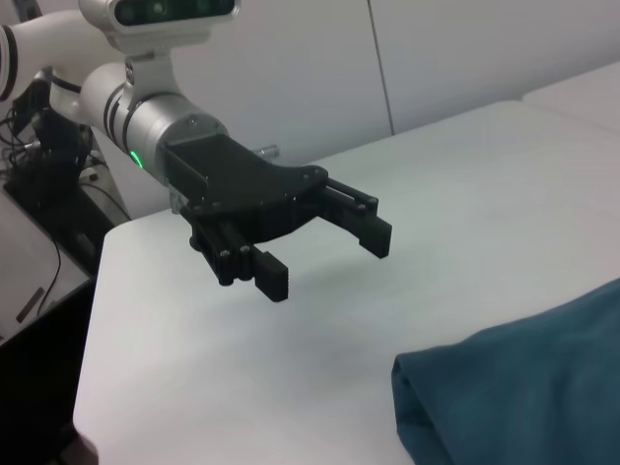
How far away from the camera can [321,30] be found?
0.812m

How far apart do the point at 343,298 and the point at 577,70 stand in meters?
0.621

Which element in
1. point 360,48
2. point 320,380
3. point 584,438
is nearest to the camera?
point 584,438

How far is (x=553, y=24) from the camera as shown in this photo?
87.0 centimetres

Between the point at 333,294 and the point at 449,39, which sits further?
the point at 449,39

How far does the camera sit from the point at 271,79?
0.826 m

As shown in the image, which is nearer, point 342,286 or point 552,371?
point 552,371

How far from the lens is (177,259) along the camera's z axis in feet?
2.204

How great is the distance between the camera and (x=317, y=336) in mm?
473

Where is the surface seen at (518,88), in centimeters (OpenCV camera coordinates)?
(31.3, -21.6, 90.0)

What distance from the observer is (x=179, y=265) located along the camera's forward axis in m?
0.657

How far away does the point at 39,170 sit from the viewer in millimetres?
1325

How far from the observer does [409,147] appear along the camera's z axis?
79.3cm

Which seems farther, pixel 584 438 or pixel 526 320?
pixel 526 320

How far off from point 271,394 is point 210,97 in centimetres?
50.8

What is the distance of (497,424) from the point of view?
341 mm

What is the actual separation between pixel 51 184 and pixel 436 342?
1136mm

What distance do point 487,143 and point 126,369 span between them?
0.491m

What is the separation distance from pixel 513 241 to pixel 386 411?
213 millimetres

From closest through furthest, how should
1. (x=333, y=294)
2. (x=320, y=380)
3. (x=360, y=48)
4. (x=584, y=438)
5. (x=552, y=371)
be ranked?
(x=584, y=438), (x=552, y=371), (x=320, y=380), (x=333, y=294), (x=360, y=48)

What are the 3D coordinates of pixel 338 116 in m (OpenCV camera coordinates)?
(0.041, -0.168, 0.865)

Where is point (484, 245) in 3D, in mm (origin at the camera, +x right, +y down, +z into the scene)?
(153, 12, 522)

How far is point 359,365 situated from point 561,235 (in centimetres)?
21.3
